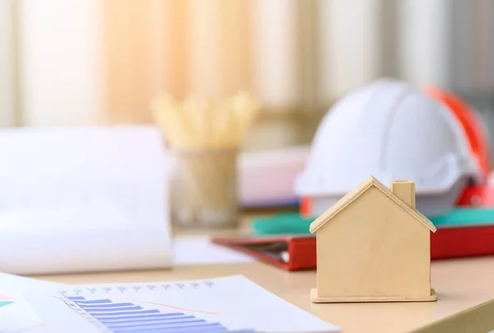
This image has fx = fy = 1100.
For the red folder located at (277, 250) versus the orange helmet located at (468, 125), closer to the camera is the red folder.
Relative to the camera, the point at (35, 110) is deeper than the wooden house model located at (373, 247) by 3.7 ft.
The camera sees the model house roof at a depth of 3.1 ft.
